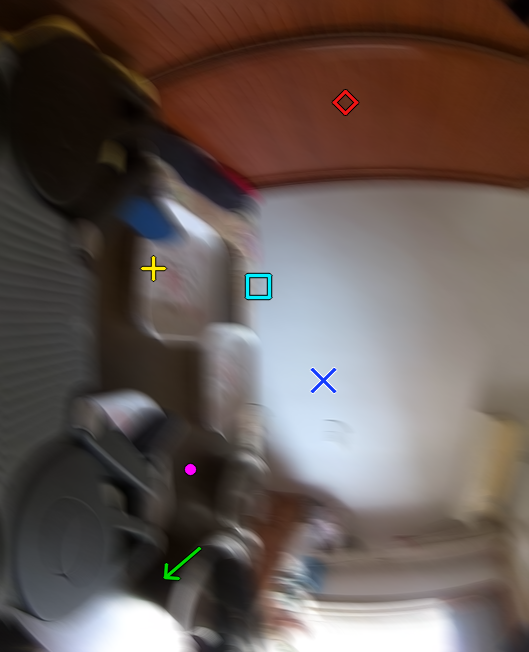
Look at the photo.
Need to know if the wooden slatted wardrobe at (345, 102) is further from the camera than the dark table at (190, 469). Yes.
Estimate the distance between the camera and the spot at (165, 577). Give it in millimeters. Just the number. 246
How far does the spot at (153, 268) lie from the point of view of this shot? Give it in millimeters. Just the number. 278
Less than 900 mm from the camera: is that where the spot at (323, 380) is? No.
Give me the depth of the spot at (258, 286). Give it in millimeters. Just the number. 2103
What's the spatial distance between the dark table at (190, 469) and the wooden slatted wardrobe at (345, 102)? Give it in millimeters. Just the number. 809
